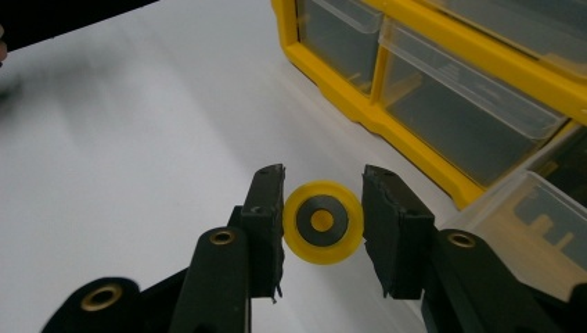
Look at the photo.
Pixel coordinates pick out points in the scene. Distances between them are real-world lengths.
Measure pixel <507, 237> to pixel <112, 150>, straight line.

12.9 in

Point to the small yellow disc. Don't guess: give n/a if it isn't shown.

<321, 222>

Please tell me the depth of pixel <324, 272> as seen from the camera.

8.3 in

